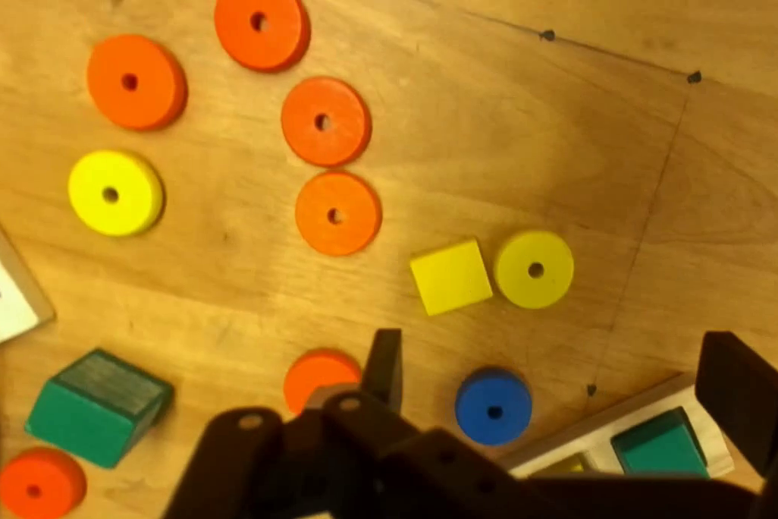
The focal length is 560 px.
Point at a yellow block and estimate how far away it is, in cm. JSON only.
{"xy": [448, 270], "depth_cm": 25.2}
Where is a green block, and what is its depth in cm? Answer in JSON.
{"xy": [101, 403], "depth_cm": 23.9}
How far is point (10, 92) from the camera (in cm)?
23.7
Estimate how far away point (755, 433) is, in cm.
13.2
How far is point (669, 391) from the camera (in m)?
0.27
